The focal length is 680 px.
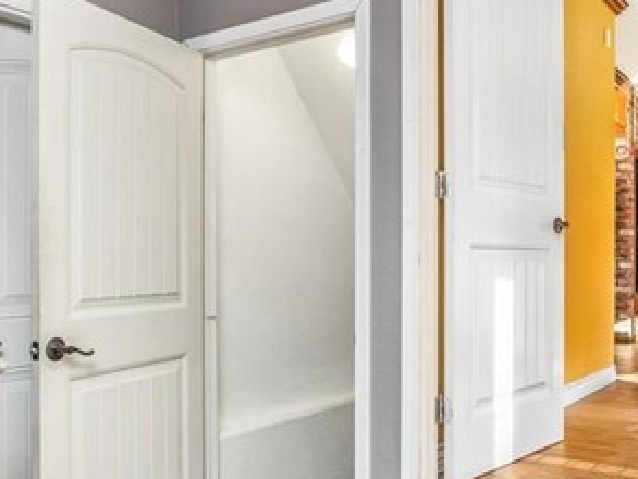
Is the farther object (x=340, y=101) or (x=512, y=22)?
(x=340, y=101)

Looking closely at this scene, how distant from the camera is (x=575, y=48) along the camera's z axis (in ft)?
11.8

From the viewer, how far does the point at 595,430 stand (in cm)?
303

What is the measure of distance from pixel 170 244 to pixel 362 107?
3.06 feet

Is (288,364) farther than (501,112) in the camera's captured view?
Yes

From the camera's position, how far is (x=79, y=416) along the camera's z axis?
231 cm

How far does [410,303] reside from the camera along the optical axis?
7.33ft

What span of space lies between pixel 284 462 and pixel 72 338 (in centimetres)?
147

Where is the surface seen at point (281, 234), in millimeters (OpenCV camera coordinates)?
(-171, -24, 3479)

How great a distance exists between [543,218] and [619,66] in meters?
3.57

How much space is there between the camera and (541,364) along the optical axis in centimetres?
268

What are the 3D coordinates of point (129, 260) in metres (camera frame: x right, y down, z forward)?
(-0.67, 0.08, 2.53)

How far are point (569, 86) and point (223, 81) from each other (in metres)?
1.77

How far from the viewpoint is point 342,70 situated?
146 inches

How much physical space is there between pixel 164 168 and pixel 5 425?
1098 mm

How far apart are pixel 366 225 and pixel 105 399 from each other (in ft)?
3.54

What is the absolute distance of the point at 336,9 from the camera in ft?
8.08

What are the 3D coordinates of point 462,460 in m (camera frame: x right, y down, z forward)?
(0.51, 0.77, 2.29)

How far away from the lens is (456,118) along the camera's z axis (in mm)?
2318

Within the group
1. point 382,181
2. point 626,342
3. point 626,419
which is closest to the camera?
point 382,181

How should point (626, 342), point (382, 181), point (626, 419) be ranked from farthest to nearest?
point (626, 342) > point (626, 419) > point (382, 181)

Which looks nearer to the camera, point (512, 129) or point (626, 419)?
point (512, 129)

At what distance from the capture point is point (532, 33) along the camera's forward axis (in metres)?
2.69
